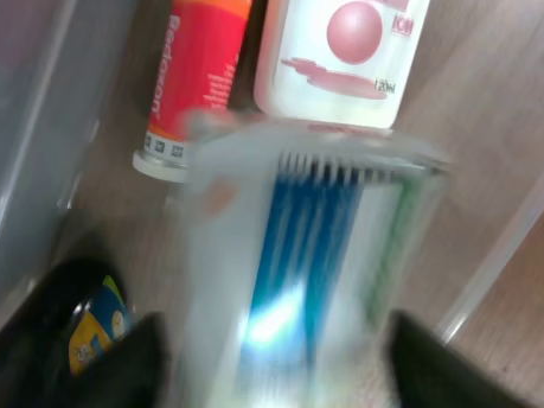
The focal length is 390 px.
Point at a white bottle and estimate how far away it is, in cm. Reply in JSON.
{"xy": [343, 29], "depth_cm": 13.7}
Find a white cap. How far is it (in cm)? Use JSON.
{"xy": [161, 170], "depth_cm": 14.6}
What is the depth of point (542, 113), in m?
0.20
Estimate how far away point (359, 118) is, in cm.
15.2
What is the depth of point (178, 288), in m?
0.20
